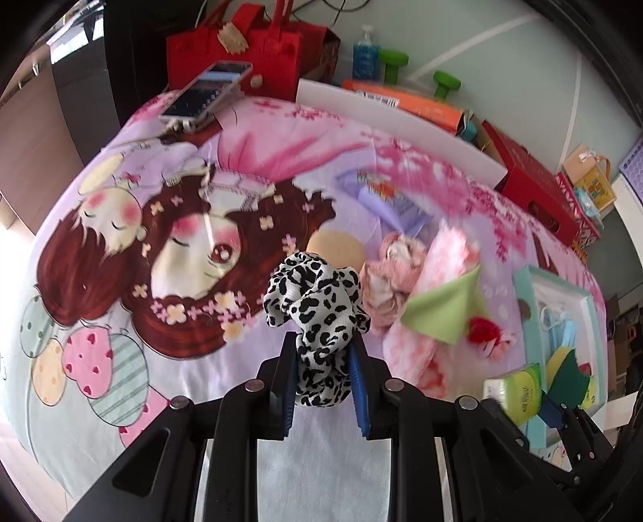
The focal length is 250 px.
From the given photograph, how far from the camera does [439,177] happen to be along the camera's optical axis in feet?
1.00

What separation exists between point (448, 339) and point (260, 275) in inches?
5.62

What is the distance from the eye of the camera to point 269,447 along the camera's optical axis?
0.13 m

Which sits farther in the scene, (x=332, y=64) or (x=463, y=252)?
(x=332, y=64)

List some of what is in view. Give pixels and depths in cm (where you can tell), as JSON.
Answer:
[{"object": "purple wipes pack", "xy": [388, 201], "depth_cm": 22.5}, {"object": "pink scrunchie", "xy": [392, 277], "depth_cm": 17.5}, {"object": "phone", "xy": [209, 90], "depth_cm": 25.2}, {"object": "orange puff", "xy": [336, 249], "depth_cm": 19.2}, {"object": "red bag", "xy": [257, 44]}, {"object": "black-and-white leopard scrunchie", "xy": [316, 317], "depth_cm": 10.8}]

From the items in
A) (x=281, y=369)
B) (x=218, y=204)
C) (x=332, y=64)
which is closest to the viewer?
(x=281, y=369)

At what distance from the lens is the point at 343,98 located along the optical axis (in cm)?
32.5

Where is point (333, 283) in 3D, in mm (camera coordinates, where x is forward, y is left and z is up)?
(115, -6, -3)

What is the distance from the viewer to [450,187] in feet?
0.99

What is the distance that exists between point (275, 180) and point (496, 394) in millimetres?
271

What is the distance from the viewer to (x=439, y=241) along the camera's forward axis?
0.531 ft

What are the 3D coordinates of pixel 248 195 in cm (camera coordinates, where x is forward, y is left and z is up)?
(21.8, 6.8, 7.7)

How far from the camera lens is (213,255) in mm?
185

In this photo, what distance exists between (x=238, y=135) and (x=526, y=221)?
0.50m

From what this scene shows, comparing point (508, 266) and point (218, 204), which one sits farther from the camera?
point (508, 266)

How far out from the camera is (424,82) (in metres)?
0.46

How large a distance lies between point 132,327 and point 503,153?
0.69m

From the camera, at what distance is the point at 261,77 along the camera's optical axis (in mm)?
325
